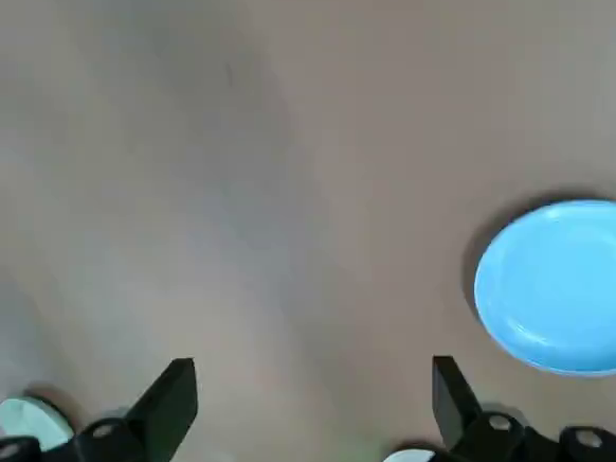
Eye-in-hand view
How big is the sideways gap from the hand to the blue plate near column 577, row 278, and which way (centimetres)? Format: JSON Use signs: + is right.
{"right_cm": 25.4}
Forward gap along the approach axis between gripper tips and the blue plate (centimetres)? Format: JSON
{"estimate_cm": 26.5}
